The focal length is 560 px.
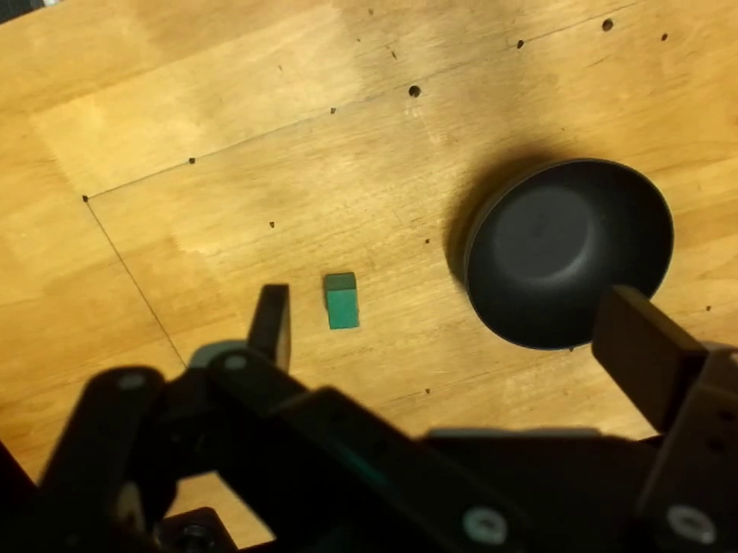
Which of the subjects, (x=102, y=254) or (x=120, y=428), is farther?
(x=102, y=254)

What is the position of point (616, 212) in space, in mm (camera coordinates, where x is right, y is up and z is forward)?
(227, 59, 529)

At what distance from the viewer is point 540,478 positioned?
0.09 m

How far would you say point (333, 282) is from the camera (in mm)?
543

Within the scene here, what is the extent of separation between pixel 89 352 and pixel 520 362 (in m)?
0.45

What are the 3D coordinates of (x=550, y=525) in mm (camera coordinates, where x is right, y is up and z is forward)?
(25, -34, 78)

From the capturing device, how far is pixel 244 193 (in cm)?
51.1

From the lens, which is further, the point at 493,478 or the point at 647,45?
the point at 647,45

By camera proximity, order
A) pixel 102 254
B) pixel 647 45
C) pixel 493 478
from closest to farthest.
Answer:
1. pixel 493 478
2. pixel 647 45
3. pixel 102 254

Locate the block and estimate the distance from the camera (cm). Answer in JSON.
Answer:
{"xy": [343, 300], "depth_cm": 53.1}

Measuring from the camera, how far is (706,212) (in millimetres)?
565

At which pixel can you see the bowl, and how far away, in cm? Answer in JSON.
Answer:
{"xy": [566, 246], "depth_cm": 56.0}

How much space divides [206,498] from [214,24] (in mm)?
523

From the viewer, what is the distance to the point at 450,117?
0.50 m

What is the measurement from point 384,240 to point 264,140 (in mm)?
146

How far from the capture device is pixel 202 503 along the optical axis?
2.199 ft

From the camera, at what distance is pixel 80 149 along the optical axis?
48.1cm

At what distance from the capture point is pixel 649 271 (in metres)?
0.52

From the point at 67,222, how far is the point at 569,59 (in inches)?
18.37
